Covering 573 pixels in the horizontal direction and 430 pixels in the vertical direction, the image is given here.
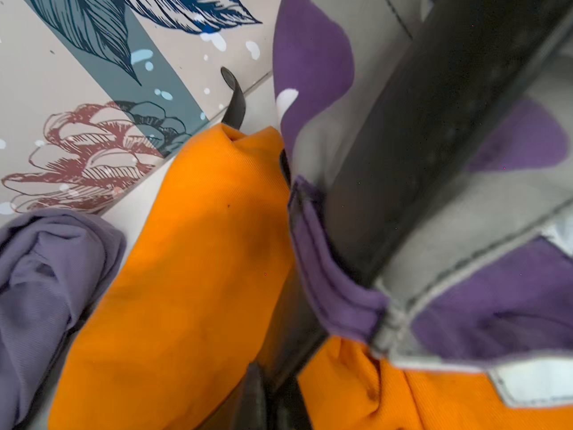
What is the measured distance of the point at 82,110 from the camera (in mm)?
360

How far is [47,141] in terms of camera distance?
354mm

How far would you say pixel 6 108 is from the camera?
1.035 feet

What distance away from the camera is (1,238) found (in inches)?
9.81

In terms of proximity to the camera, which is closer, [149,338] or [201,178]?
[149,338]

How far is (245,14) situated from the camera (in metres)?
0.411

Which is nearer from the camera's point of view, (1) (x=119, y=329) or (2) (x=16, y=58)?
(1) (x=119, y=329)

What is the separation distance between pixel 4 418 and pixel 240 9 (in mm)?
471

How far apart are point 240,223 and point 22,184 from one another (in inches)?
13.35

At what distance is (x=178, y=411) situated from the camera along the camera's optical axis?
0.536 feet

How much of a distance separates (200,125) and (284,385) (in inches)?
17.24

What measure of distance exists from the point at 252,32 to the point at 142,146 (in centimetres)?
22.5

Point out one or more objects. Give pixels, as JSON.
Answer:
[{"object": "belt", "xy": [421, 104]}]

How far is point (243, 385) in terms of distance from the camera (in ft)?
0.278

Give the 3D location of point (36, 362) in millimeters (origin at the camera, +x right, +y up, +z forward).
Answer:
(-201, -110, 232)

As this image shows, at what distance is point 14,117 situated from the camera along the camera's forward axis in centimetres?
32.4

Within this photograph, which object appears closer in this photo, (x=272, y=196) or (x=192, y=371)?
(x=192, y=371)

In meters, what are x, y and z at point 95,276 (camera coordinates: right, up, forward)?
(-0.185, -0.055, 0.281)
